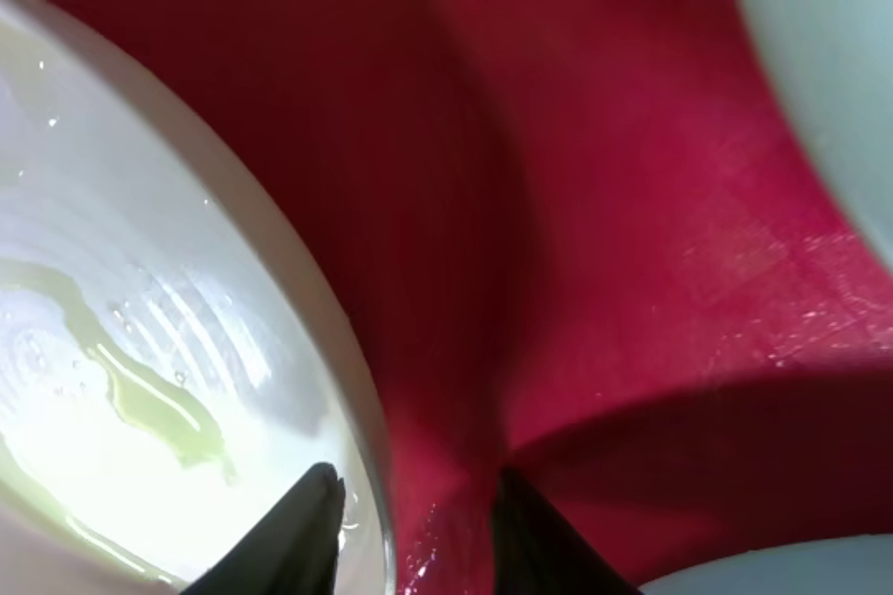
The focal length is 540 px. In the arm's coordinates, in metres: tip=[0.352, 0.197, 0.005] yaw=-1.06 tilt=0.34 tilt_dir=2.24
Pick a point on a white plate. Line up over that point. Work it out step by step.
White plate: pixel (128, 374)
Where the gripper would land: (427, 455)
Error right in the image ≈ -0.063 m
Error up in the image ≈ 0.009 m
Image right, in the arm's axes = (cos(yaw), sin(yaw)) = (cos(-1.06), sin(-1.06)) = (0.489, -0.872)
Image up, in the arm's axes = (-sin(yaw), cos(yaw)) = (0.872, 0.489)
Move = error right × image right + error up × image up = -0.063 × (0.489, -0.872) + 0.009 × (0.872, 0.489) = (-0.023, 0.059) m
New position = tip + move = (0.352, 0.197) + (-0.023, 0.059) = (0.329, 0.256) m
Distance to move = √((-0.023)² + 0.059²) = 0.063 m
Lined up before the move (within 0.02 m)? 0.063 ≥ 0.02, so no
